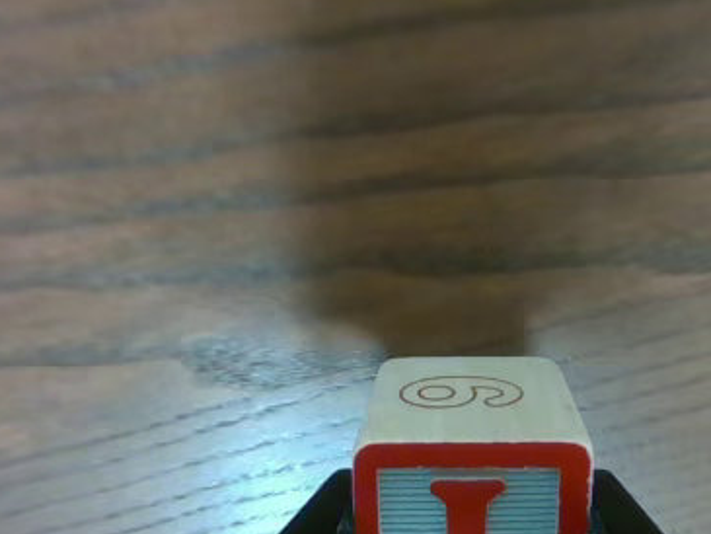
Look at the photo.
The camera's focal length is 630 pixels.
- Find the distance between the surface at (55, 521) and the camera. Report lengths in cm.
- 14.0 cm
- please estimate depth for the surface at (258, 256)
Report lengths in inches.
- 5.0 in
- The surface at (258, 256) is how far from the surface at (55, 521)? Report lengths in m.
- 0.070 m
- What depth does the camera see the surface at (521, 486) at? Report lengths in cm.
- 7.8 cm
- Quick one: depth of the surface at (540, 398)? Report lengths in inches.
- 3.5 in
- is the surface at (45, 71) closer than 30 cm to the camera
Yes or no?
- Yes
